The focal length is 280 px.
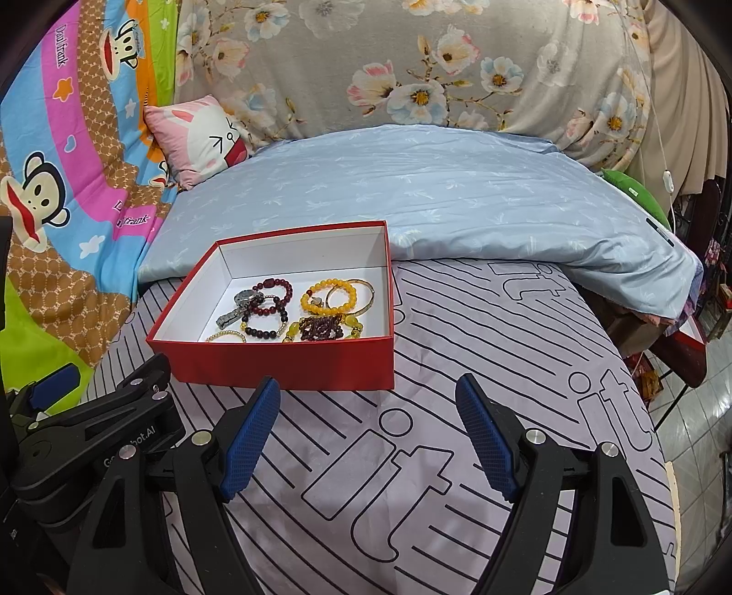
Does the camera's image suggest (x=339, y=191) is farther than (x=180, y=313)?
Yes

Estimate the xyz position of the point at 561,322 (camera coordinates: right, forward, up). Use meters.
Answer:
(0.214, 0.260, -0.016)

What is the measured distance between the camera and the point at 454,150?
2.371ft

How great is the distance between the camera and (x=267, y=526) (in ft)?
0.484

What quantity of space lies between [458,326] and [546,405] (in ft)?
0.386

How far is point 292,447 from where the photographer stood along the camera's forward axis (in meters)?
0.196

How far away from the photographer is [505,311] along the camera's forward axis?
282 millimetres

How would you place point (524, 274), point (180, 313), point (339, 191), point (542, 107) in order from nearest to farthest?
1. point (180, 313)
2. point (524, 274)
3. point (339, 191)
4. point (542, 107)

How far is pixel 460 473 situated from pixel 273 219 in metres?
0.429

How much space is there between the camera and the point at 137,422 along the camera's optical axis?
0.073m

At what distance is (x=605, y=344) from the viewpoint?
231 mm

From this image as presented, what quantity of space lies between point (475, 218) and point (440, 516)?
377mm

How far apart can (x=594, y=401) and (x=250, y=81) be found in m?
1.243

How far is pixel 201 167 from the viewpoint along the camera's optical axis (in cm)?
71.0

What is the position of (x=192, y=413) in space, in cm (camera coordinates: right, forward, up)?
(-16.6, 21.8, -10.0)

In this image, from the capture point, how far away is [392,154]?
2.298 feet

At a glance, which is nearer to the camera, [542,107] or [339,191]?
[339,191]

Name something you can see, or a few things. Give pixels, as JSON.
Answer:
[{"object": "thin gold bangle", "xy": [362, 293]}]
